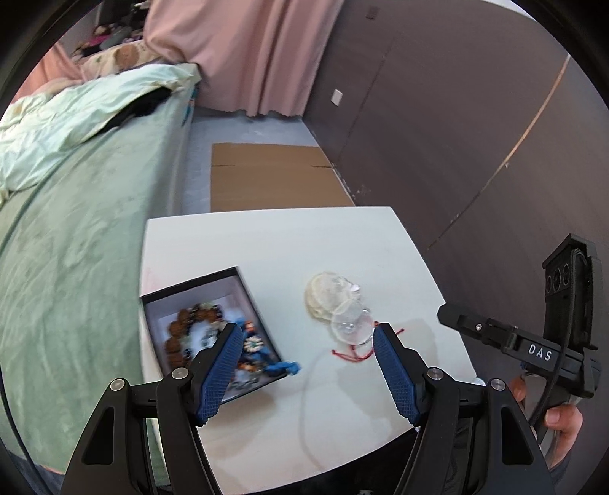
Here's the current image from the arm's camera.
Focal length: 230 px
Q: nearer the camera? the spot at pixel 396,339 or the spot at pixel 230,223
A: the spot at pixel 396,339
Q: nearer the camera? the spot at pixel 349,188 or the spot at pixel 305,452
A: the spot at pixel 305,452
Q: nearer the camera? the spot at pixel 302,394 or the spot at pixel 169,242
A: the spot at pixel 302,394
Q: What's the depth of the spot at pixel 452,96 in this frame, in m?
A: around 0.510 metres
